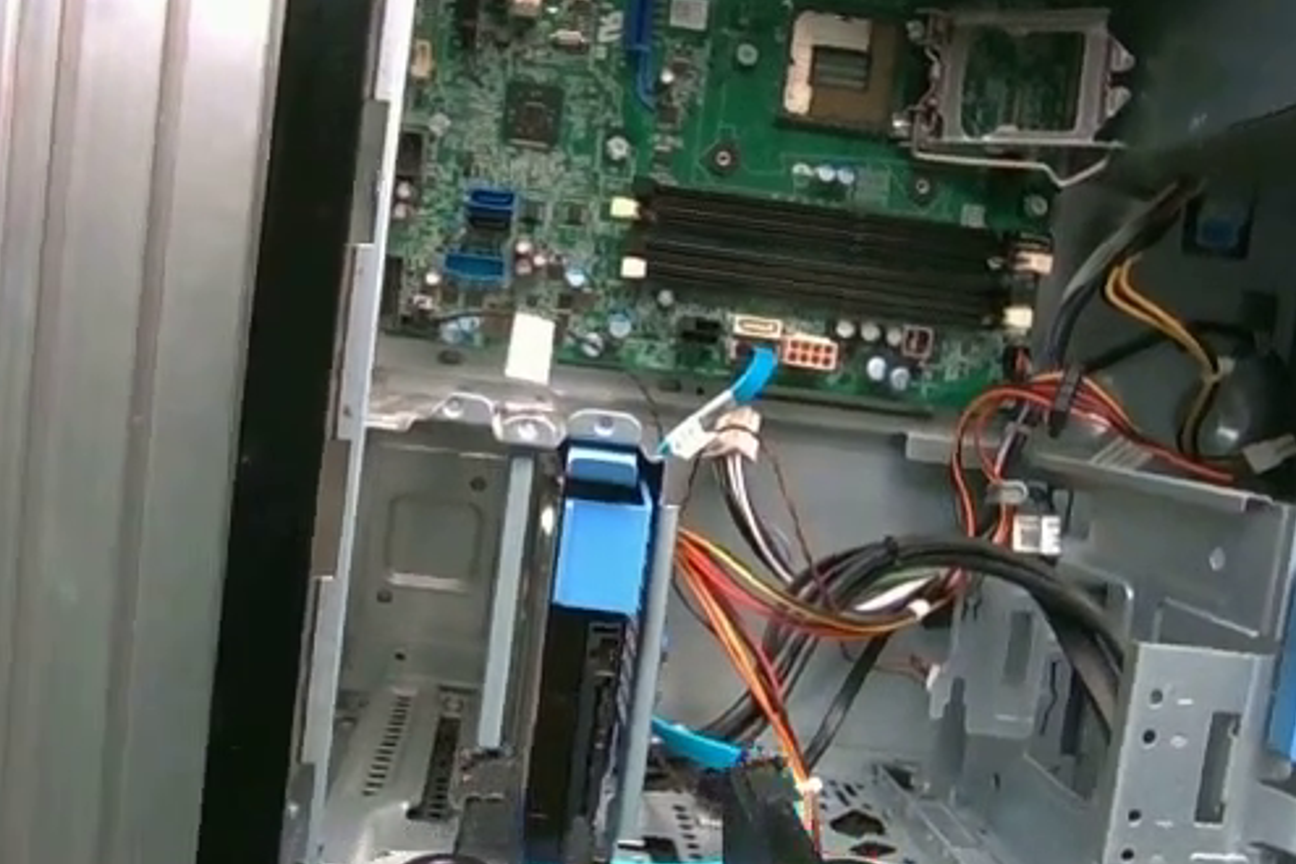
What is the camera-frame offset (left/right, up/down, forward/back) of the motherboard at pixel (765, 69) relative to the blue latch at pixel (598, 569)? right 7.0 centimeters; up 16.8 centimeters; forward 13.3 centimeters
Looking at the gripper camera image, is the blue latch narrower than 4.8 centimeters? yes
